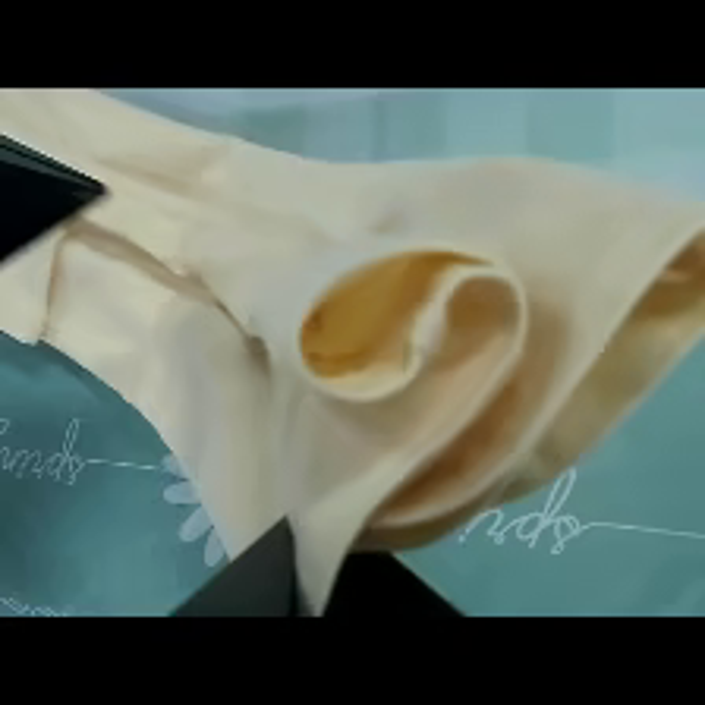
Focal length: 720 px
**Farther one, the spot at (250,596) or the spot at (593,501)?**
The spot at (593,501) sits farther back.

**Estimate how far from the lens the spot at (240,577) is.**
Roughly 14.8 centimetres from the viewpoint.

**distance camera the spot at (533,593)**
Somewhere near 38.6 centimetres.

